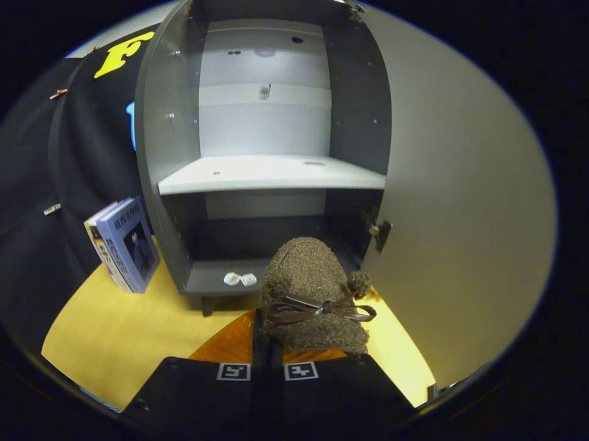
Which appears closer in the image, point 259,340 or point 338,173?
point 259,340

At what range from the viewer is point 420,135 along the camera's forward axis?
0.203m

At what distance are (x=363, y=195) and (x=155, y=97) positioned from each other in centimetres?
39.3

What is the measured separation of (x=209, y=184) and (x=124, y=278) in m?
0.397

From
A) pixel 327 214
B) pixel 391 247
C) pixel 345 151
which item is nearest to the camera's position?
pixel 391 247

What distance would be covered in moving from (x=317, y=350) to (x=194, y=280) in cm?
29.0

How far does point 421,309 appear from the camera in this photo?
0.206 metres

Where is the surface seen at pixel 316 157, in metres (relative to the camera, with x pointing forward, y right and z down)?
(0.499, 0.062, -0.189)

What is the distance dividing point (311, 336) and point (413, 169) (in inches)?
9.92

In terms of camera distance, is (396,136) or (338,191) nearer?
(396,136)

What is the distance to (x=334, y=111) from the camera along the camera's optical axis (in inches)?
17.78

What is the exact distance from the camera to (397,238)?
0.892 ft

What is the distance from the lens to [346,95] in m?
0.368

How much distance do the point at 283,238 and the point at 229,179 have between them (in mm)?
259

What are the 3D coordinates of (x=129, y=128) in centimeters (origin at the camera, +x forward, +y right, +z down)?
(40.8, -50.6, -35.0)

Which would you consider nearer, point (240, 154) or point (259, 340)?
point (259, 340)

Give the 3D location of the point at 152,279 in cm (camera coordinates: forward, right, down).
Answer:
(43.1, -38.7, 18.7)

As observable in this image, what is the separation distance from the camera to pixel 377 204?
12.82 inches

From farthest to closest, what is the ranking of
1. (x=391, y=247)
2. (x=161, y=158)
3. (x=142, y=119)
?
(x=391, y=247)
(x=161, y=158)
(x=142, y=119)

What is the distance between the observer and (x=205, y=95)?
1.209ft

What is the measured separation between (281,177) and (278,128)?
29.9cm

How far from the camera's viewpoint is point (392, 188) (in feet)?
0.913

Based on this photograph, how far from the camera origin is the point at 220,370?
2.15 inches
